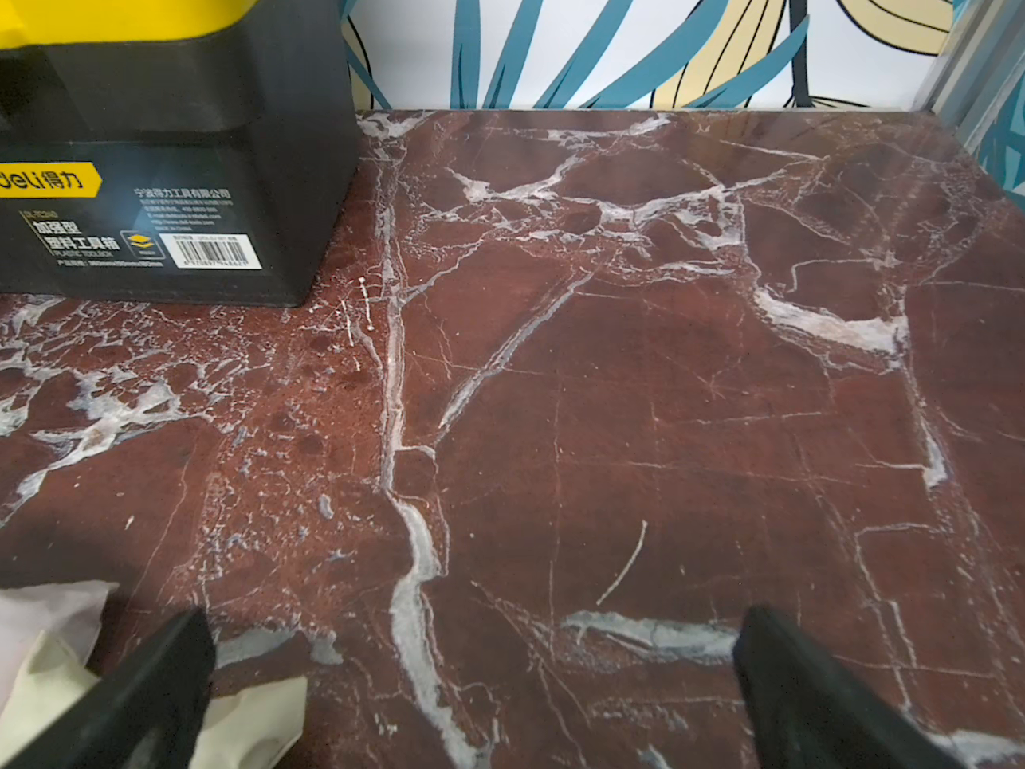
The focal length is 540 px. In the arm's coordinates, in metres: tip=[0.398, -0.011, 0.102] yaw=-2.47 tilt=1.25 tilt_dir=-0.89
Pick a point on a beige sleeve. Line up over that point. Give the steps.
Beige sleeve: at (238, 726)
Spot straight below the gripper: (482, 743)
Error right in the picture ≈ -0.059 m
Error up in the picture ≈ -0.003 m
Picture right, in the arm's axes = (cos(yaw), sin(yaw)) = (cos(-2.47), sin(-2.47)) = (-0.783, -0.622)
Picture up, in the arm's axes = (-sin(yaw), cos(yaw)) = (0.622, -0.783)
Move = error right × picture right + error up × picture up = -0.059 × (-0.783, -0.622) + (-0.003) × (0.622, -0.783) = (0.044, 0.039) m
New position = tip + move = (0.398, -0.011) + (0.044, 0.039) = (0.442, 0.028) m
Distance to move = √(0.044² + 0.039²) = 0.059 m
Lined up already (within 0.02 m)? 0.059 ≥ 0.02, so no
